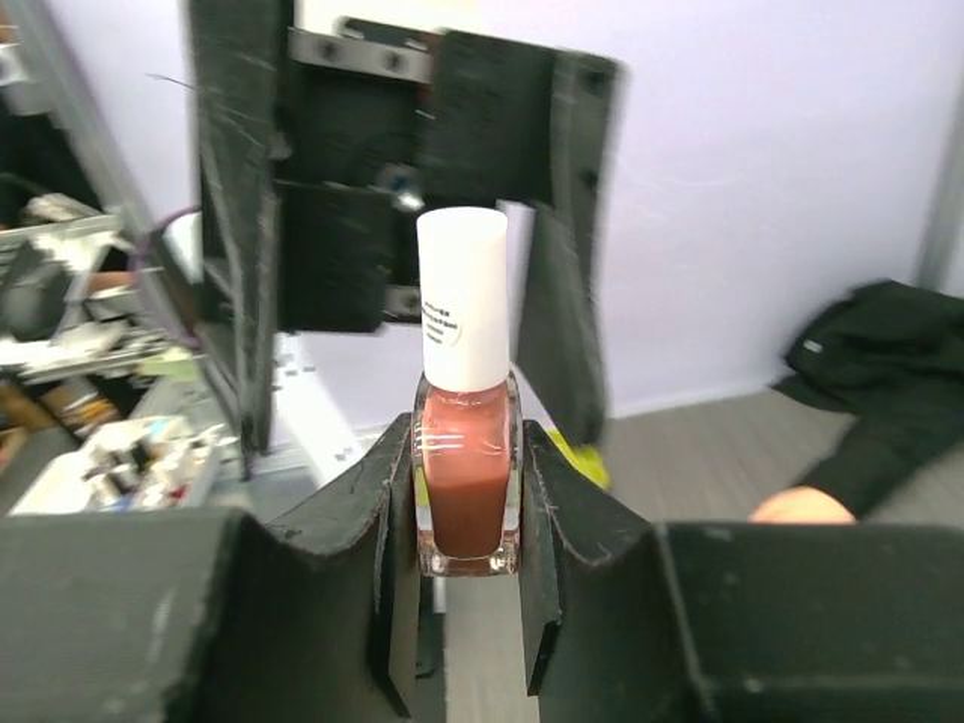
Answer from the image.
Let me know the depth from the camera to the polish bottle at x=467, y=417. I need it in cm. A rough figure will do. 11cm
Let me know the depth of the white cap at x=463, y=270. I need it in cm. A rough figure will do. 10cm
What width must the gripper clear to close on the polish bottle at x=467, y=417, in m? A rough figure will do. 0.02m
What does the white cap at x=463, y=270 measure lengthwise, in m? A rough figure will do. 0.03m
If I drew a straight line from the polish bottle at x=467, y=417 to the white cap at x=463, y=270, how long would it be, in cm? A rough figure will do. 3cm
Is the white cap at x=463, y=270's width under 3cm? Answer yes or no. yes
